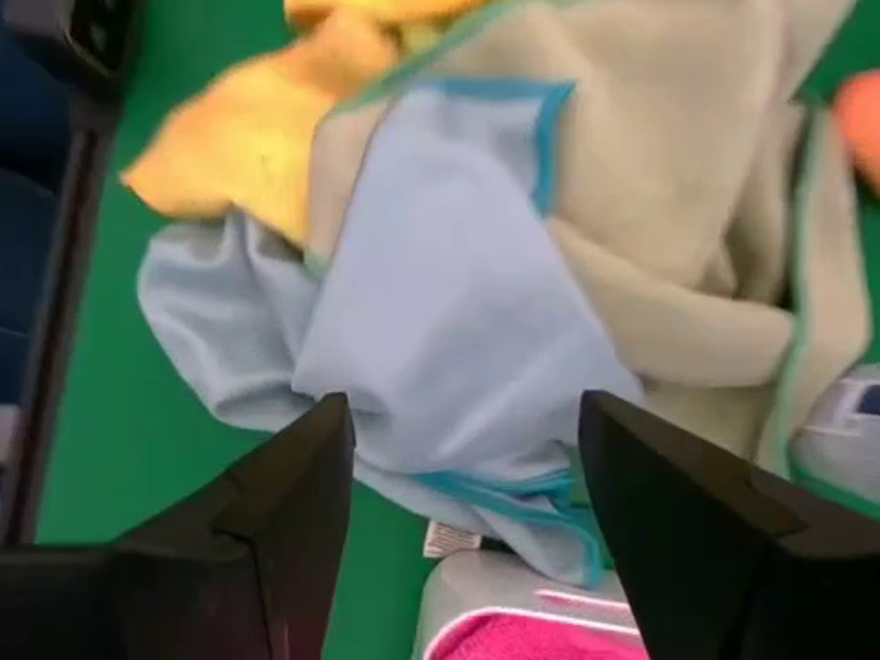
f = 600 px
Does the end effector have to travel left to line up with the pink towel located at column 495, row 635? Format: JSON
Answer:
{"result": false}
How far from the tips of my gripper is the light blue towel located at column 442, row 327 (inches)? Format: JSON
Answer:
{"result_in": 3.3}
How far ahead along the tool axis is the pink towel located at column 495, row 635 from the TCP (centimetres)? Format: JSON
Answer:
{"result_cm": 7.9}
